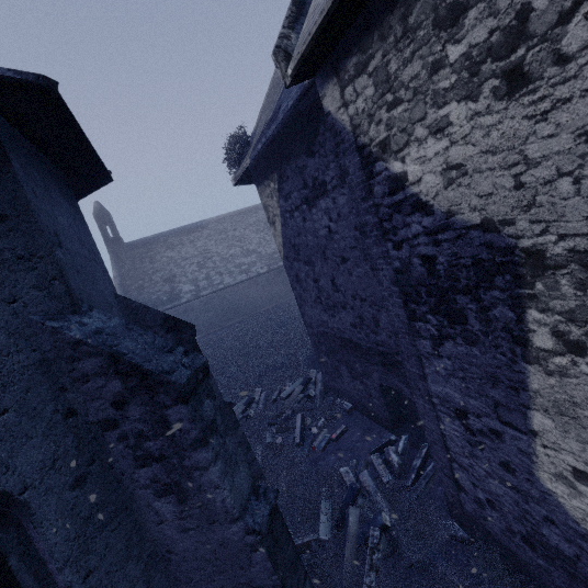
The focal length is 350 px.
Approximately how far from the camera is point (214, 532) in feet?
13.1

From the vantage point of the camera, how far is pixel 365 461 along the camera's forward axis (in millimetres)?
7284

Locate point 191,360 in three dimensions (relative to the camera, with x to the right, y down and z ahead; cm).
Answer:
(-116, 75, 410)

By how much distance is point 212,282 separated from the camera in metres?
29.2

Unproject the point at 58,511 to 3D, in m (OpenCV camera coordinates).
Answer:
(-2.20, 2.04, 3.49)

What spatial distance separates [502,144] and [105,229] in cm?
3441

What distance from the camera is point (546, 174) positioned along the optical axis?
226cm

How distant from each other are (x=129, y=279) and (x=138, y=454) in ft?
93.2

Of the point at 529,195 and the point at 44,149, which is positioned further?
the point at 44,149

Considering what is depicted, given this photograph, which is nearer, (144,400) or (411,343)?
(144,400)

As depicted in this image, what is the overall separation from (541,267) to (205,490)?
3875mm

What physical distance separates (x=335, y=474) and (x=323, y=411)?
9.86 feet

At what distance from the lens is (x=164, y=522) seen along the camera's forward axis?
4.02 metres

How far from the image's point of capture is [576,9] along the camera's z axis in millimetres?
1797

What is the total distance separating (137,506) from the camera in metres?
3.99

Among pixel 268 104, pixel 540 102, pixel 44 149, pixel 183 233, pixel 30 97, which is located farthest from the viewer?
pixel 183 233

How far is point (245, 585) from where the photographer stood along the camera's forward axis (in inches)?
162

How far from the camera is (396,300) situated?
452cm

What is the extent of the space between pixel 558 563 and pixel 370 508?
285 centimetres

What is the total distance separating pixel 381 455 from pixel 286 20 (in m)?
7.90

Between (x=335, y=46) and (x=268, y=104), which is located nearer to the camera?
(x=335, y=46)

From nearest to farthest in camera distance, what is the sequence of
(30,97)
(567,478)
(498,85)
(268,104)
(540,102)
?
1. (540,102)
2. (498,85)
3. (567,478)
4. (30,97)
5. (268,104)

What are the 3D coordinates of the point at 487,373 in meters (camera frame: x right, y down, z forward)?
(1.98, 0.81, 3.49)
